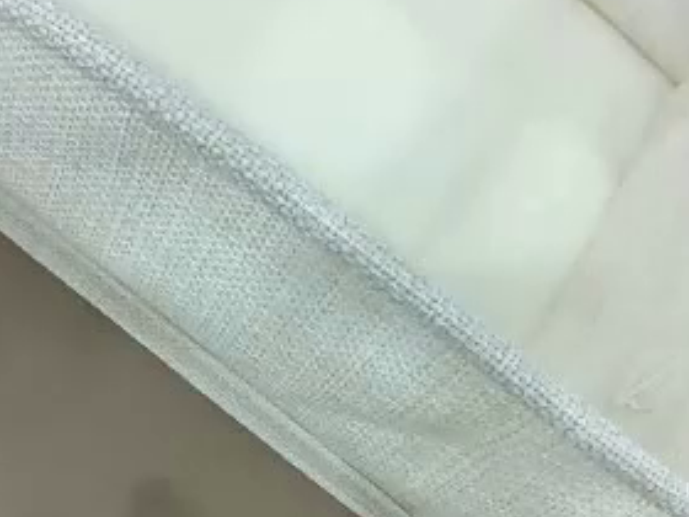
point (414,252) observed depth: 27.3 centimeters
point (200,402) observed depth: 24.4 centimeters
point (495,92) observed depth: 29.6 centimeters
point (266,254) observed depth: 15.4 centimeters
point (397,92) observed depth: 28.5 centimeters
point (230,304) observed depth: 18.0 centimeters
